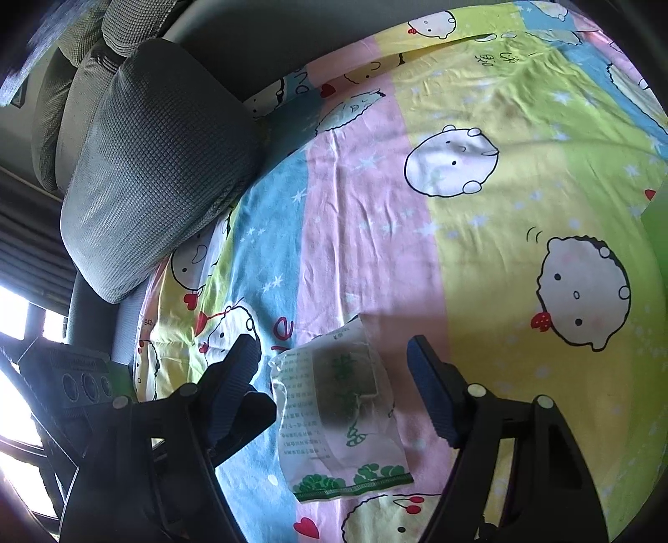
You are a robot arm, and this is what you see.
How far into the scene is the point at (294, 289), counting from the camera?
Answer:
Roughly 0.222 m
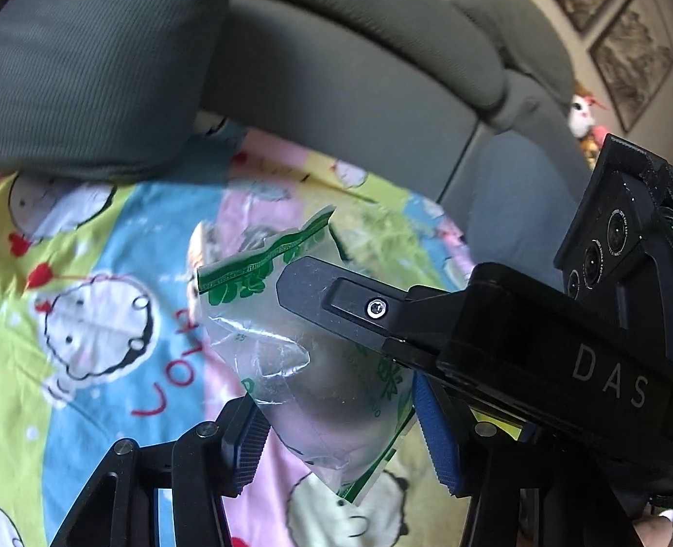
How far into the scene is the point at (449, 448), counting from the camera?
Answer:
Roughly 0.067 m
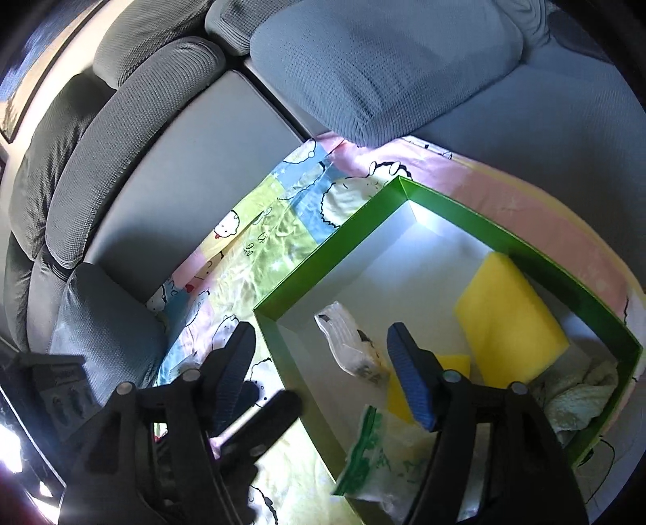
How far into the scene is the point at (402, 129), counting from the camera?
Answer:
Roughly 0.367 m
